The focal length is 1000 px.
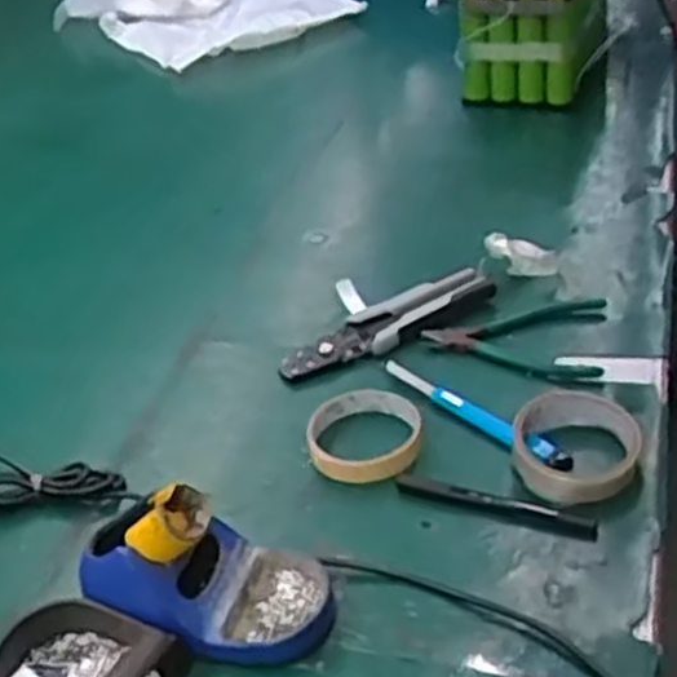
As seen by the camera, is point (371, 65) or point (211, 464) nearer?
point (211, 464)

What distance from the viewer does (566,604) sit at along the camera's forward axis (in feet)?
1.93

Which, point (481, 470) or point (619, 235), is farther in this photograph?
point (619, 235)

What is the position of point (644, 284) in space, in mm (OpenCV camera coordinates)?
(263, -46, 844)

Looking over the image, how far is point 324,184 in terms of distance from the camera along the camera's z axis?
40.89 inches

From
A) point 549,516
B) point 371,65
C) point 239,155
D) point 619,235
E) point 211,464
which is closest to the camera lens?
point 549,516

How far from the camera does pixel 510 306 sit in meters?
0.84

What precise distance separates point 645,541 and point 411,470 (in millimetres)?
165

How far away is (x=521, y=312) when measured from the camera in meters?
0.83

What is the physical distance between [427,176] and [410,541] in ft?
1.63

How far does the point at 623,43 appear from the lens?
132.4 centimetres

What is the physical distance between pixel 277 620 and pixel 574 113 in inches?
30.80

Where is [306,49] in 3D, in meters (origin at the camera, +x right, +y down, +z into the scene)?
(-0.043, -0.393, 1.356)

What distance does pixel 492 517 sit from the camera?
2.146ft

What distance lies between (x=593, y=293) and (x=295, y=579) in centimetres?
37.5

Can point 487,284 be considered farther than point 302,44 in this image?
No

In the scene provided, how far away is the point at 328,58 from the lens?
1.34m

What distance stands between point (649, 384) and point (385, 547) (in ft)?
0.80

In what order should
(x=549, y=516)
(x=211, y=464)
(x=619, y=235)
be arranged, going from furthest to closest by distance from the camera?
(x=619, y=235) > (x=211, y=464) > (x=549, y=516)

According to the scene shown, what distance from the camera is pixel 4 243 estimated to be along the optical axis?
1.00 meters

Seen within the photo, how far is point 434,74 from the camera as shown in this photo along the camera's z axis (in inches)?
50.35

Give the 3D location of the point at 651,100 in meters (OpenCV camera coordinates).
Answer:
(0.391, -0.297, 1.221)

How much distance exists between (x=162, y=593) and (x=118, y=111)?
31.97 inches
